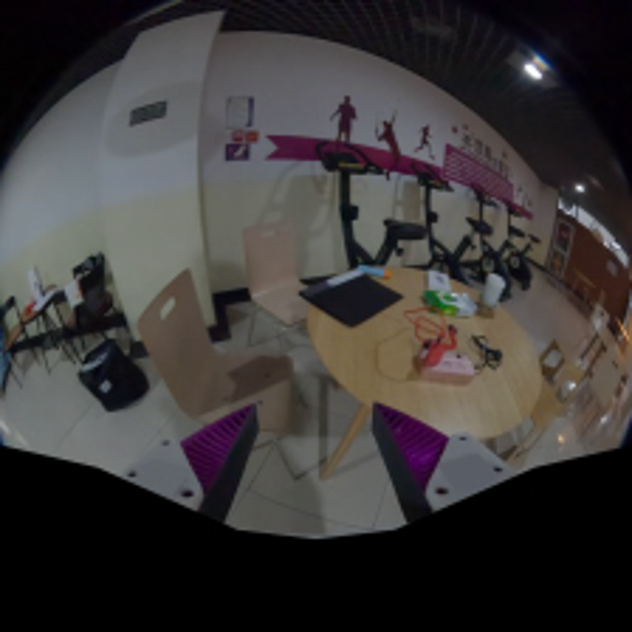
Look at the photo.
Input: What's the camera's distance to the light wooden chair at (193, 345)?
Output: 88.2 cm
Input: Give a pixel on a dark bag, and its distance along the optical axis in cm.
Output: (114, 373), 112.2 cm
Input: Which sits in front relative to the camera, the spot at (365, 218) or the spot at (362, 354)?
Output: The spot at (362, 354)
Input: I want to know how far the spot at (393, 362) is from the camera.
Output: 60.9 cm
